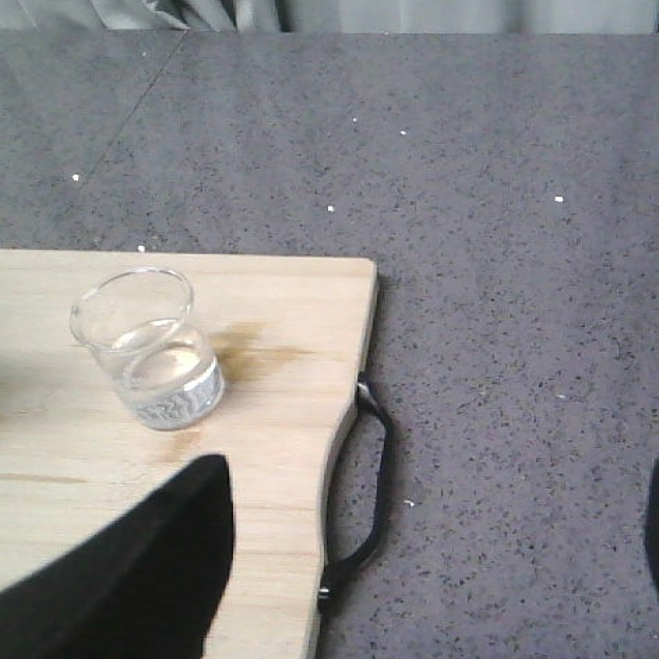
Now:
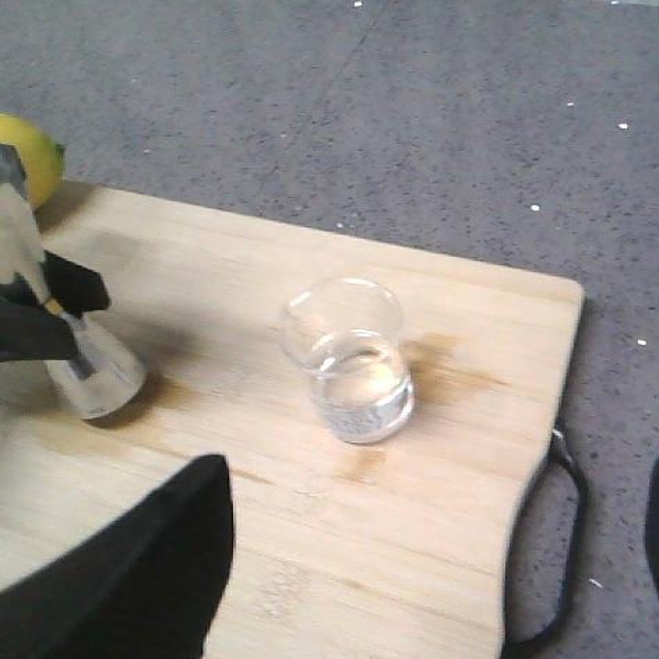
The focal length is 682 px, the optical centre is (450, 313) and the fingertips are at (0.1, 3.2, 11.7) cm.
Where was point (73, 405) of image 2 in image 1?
out of view
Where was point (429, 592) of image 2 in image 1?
[252, 538]
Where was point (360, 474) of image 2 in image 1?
[177, 454]
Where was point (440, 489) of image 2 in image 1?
[255, 450]
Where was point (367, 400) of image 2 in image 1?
[175, 385]
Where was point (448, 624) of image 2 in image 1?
[272, 559]
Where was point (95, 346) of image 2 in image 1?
out of view
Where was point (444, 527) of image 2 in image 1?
[262, 480]
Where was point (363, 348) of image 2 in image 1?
[167, 342]
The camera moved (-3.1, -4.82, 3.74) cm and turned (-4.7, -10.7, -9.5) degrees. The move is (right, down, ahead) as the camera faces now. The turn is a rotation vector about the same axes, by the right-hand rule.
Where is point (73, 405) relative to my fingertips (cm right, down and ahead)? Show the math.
Same point in image 1: out of view, so can't triangulate
Depth by eye ≈ 30.2 cm
Right of the camera ≈ -16.5 cm
Down from the camera ≈ 4.0 cm
Offset = (right, down, depth) − fingertips = (-16.5, 4.0, 30.2) − (0.1, 3.2, 11.7) = (-16.6, 0.8, 18.5) cm
If I closed now, would that point be between the fingertips? no
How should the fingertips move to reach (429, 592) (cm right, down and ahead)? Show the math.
Same point in image 1: (252, 538)
Lens distortion: small
With the camera's turn undone = (252, 538) rotated by (4.7, 10.7, 9.5) degrees = (359, 447)
Parallax in y = 447 − 592 = -145 px
Pixels from centre = 447 − 313 = 134 px
Depth = (focal length × move down − pixels from centre × move ahead) / parallax = (682 × (-4.82) − 134 × 3.74) / (-145) = (-3287.24 − 501.16) / (-145) = -3788.4 / (-145) = 26.1 cm
Right of the camera = (x − centre x) × depth / focal length = (429 − 450) × 26.1 / 682 = -0.8 cm
Down from the camera = (y − centre y) × depth / focal length = (592 − 313) × 26.1 / 682 = 10.7 cm
Offset = (right, down, depth) − fingertips = (-0.8, 10.7, 26.1) − (0.1, 3.2, 11.7) = (-0.9, 7.5, 14.4) cm
If I closed now, would that point be between the fingertips? no
